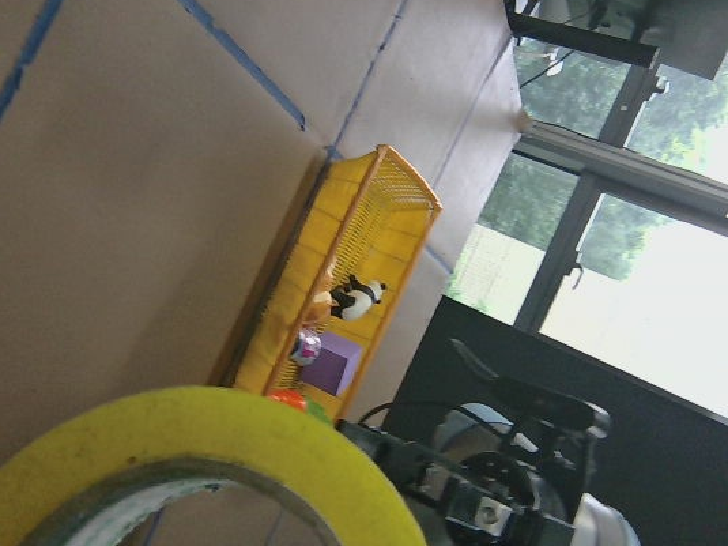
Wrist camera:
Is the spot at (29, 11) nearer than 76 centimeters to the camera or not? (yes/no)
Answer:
Yes.
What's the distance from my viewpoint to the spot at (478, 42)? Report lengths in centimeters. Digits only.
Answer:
101.6
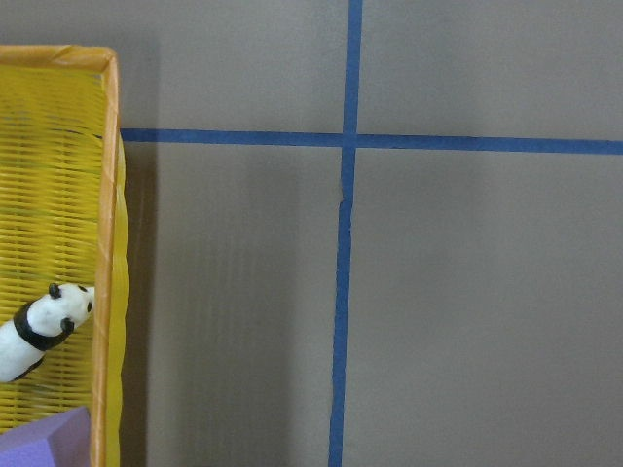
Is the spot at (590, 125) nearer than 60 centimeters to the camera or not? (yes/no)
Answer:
Yes.
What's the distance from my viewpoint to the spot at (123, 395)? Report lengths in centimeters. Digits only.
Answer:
34.2
